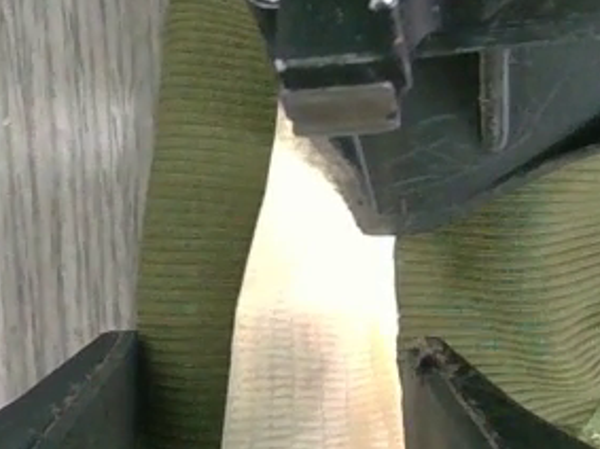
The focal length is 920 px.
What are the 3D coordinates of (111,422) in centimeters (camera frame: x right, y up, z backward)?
(-2.6, -2.7, -12.5)

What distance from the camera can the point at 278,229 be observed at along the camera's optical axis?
15.9cm

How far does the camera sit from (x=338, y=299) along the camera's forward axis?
0.165 metres

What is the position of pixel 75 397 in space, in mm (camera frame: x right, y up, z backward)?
(-28, -21, -113)

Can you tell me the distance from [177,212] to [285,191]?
0.062 ft

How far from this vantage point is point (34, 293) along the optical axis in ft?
0.524

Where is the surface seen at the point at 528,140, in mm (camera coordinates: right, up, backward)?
(34, 12, -136)

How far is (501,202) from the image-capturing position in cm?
17.6

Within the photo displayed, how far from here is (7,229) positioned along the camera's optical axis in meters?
0.156

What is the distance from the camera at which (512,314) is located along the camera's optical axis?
0.587 feet

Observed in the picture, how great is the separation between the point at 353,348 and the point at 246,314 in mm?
22

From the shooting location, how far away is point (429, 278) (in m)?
0.179

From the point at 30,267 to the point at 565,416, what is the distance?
108 mm

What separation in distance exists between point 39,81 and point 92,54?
0.034ft

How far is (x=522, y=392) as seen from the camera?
0.181 m

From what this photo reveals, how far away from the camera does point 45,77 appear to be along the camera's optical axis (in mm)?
156
